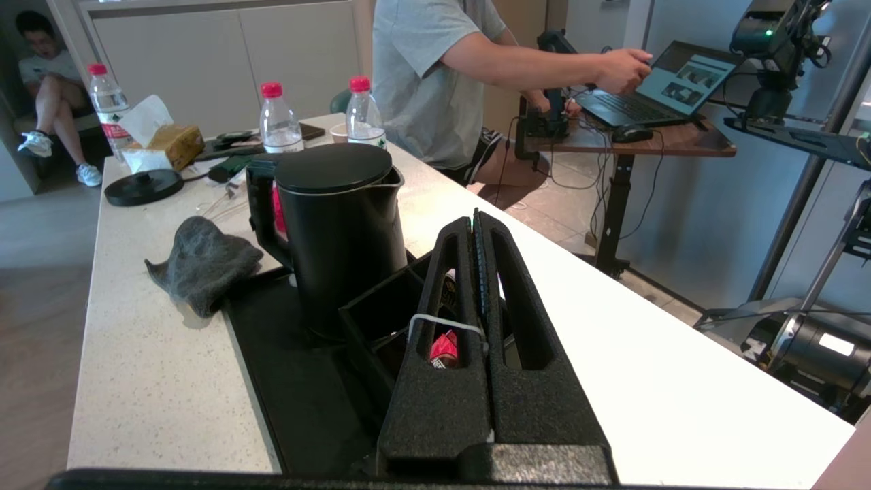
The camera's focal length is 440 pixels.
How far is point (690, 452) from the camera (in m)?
0.36
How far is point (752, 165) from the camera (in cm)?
135.0
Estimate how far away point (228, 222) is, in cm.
74.8
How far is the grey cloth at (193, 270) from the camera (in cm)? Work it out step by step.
Actual span ≈ 11.3 cm
Opposite edges: (171, 295), (228, 235)
Span in pixels = √((228 − 171)² + (295 − 235)²) = 83 px
Distance from the camera = focal length × actual span ÷ span in pixels = 440 × 11.3 ÷ 83 = 59.9 cm
